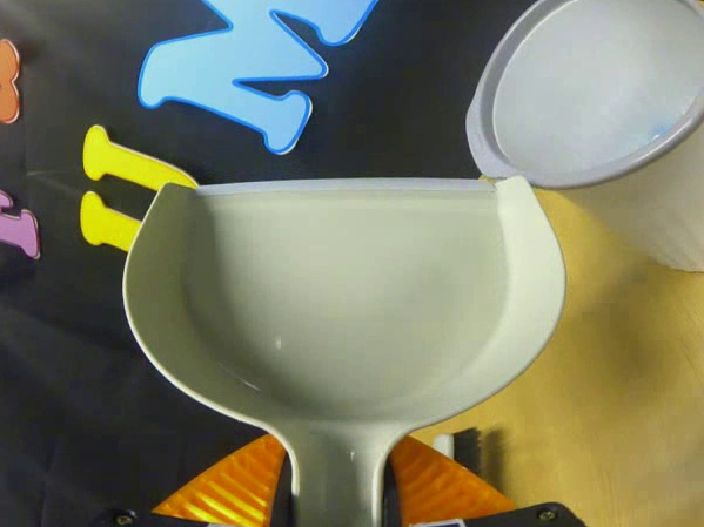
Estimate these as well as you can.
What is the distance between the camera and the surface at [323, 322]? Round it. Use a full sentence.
Seen from the camera, the surface at [323, 322] lies at a depth of 6 inches.

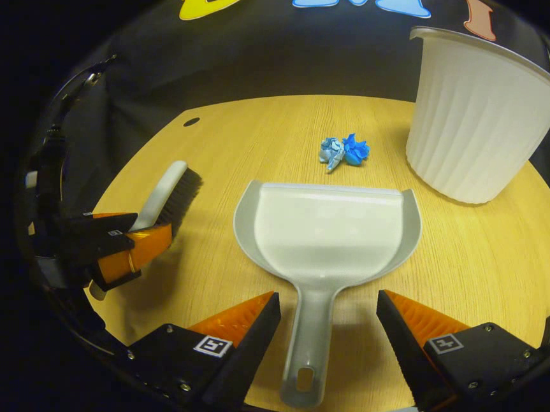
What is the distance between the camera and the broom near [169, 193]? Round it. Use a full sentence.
Seen from the camera, the broom near [169, 193] lies at a depth of 9 inches.

